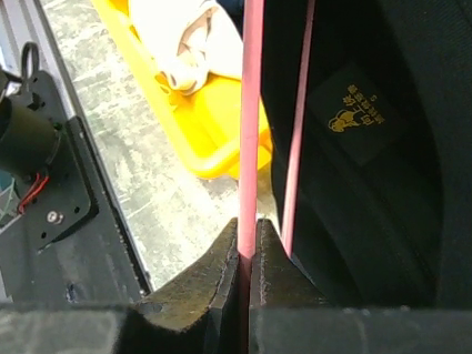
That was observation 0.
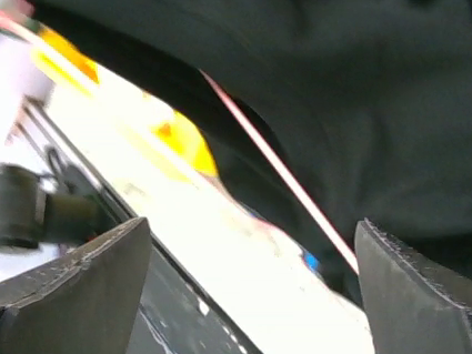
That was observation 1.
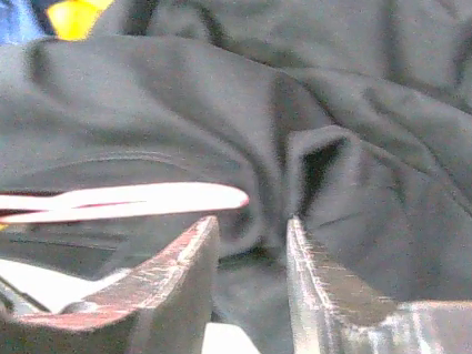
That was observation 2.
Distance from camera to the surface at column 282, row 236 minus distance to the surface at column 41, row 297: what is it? -244 mm
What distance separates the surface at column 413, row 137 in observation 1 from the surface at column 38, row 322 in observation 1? 191 mm
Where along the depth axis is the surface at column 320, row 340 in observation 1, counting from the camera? 334 mm
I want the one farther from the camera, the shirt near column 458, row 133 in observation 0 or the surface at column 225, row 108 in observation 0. the surface at column 225, row 108 in observation 0
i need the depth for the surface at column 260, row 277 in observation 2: 202 mm
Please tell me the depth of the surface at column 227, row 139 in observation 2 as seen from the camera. 214 mm
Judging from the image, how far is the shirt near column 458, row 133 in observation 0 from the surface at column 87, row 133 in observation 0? 368 mm
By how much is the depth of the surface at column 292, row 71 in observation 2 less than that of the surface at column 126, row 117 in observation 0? 171 mm
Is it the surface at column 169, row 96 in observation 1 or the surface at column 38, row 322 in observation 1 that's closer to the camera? the surface at column 38, row 322 in observation 1
